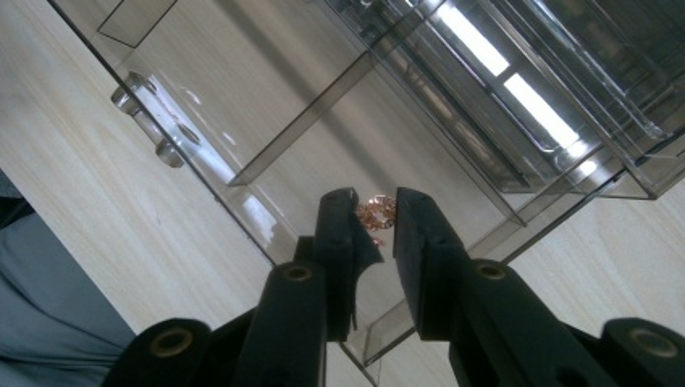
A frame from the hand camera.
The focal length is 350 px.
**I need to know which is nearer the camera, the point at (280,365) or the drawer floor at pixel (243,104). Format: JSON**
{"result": "point at (280,365)"}

